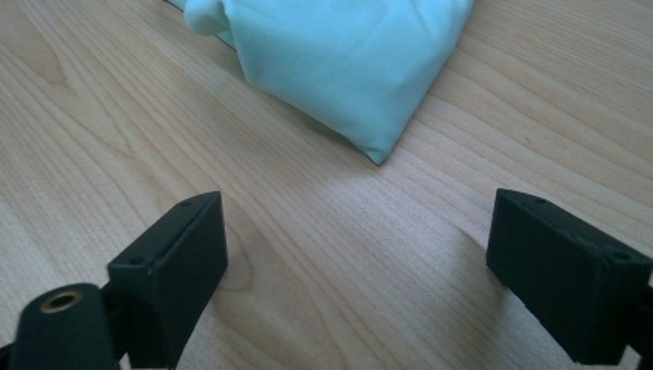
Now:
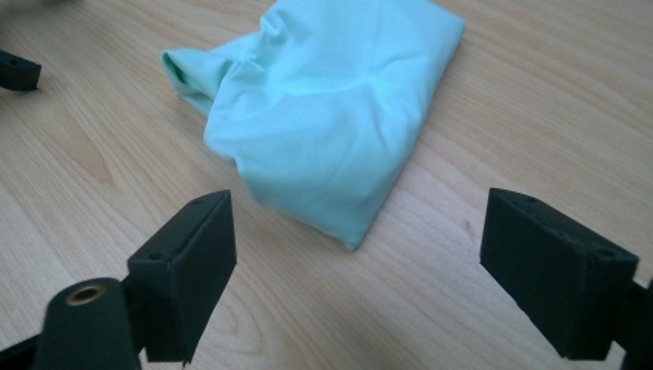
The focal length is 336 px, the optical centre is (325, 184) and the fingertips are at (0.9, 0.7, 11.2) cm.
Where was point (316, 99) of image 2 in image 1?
out of view
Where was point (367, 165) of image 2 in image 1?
[402, 43]
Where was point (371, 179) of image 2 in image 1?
[408, 63]
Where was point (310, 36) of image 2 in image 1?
out of view
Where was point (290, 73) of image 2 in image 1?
out of view
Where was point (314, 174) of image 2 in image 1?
[334, 38]
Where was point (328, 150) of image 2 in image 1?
[352, 16]
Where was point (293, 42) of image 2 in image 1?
out of view
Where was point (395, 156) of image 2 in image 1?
[436, 42]
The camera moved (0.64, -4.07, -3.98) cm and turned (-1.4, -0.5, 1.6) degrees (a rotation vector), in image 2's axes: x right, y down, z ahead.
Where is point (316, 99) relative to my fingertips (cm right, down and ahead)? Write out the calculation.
In image 1: out of view, so can't triangulate
Depth by eye ≈ 16.0 cm
Right of the camera = (x − centre x) × depth / focal length = (316 − 325) × 16.0 / 336 = -0.4 cm
Down from the camera = (y − centre y) × depth / focal length = (99 − 184) × 16.0 / 336 = -4.0 cm
From the fingertips = (right, down, depth) − fingertips = (-0.4, -4.0, 16.0) − (0.9, 0.7, 11.2) = (-1.3, -4.7, 4.8) cm
If I closed now, would that point be between the fingertips? no
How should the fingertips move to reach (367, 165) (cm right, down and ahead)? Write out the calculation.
In image 1: (402, 43)
Lens distortion: small
Corrected for the turn = (402, 43) rotated by (1.4, 0.5, -1.6) degrees = (402, 31)
Disparity in y = 31 − 165 = -134 px
Pixels from centre = 31 − 184 = -153 px
Depth = (focal length × move down − pixels from centre × move ahead) / disparity = (336 × (-4.07) − (-153) × (-3.98)) / (-134) = (-1367.52 − 608.94) / (-134) = -1976.46 / (-134) = 14.7 cm
Right of the camera = (x − centre x) × depth / focal length = (367 − 325) × 14.7 / 336 = 1.8 cm
Down from the camera = (y − centre y) × depth / focal length = (165 − 184) × 14.7 / 336 = -0.8 cm
From the fingertips = (right, down, depth) − fingertips = (1.8, -0.8, 14.7) − (0.9, 0.7, 11.2) = (0.9, -1.5, 3.5) cm
If I closed now, would that point be between the fingertips? no
